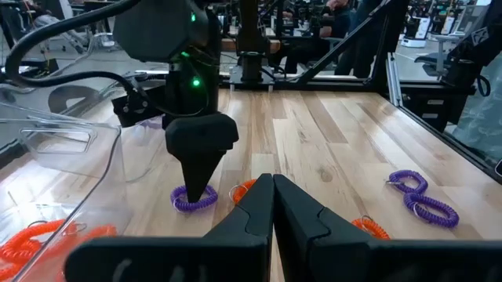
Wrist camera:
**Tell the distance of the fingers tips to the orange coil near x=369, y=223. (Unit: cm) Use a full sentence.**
The gap from the gripper tips to the orange coil near x=369, y=223 is around 21.1 cm.

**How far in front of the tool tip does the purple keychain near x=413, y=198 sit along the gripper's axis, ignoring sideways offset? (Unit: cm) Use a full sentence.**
The along-axis distance from the fingertips to the purple keychain near x=413, y=198 works out to 18.1 cm.

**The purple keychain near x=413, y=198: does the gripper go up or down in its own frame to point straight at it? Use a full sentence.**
In gripper coordinates, the vertical direction toward the purple keychain near x=413, y=198 is down.

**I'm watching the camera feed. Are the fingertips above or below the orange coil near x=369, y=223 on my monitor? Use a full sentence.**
In the picture, the fingertips are above the orange coil near x=369, y=223.

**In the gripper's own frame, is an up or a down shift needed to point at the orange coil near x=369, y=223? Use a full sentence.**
In the gripper's frame, the vertical direction toward the orange coil near x=369, y=223 is down.

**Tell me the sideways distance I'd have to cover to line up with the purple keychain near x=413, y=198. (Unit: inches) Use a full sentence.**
The off-center distance of the purple keychain near x=413, y=198 from the gripper centerline is 7.6 in right.

